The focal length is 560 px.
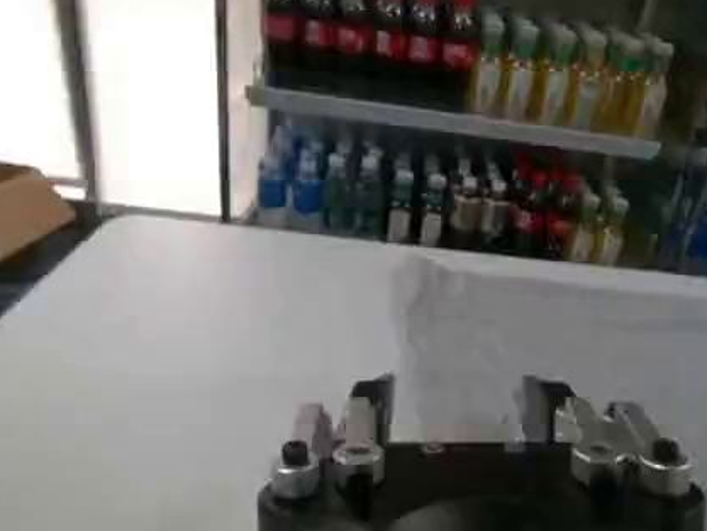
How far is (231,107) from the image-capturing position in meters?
1.124

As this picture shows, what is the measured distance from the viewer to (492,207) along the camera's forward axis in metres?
1.221

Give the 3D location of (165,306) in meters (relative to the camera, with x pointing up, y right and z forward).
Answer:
(-0.026, -0.119, 0.379)

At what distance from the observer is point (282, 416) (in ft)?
0.989

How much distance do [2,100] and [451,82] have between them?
1.515 meters

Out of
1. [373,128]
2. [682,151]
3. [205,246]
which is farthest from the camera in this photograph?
[373,128]

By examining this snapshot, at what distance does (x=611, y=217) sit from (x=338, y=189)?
24.78 inches

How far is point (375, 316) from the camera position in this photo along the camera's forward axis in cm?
38.4

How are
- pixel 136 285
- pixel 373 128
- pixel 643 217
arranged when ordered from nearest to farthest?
pixel 136 285 < pixel 643 217 < pixel 373 128

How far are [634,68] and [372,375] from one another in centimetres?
107.8

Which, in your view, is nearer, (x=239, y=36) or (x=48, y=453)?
(x=48, y=453)

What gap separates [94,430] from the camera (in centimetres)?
28.8

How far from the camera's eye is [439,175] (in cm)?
125.0

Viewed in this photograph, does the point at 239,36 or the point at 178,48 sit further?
the point at 178,48

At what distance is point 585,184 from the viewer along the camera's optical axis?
127.2 cm

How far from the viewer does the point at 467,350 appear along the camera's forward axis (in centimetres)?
35.8

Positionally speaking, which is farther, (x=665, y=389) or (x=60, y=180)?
(x=60, y=180)

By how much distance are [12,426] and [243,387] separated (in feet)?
0.344

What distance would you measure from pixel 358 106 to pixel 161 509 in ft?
3.237

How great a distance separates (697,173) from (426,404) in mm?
1027

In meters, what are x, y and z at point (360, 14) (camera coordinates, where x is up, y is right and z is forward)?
(0.495, 0.016, 1.099)

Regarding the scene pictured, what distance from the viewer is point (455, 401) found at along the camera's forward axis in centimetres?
31.7

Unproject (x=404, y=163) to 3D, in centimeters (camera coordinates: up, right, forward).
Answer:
(24.0, 12.3, 131.3)
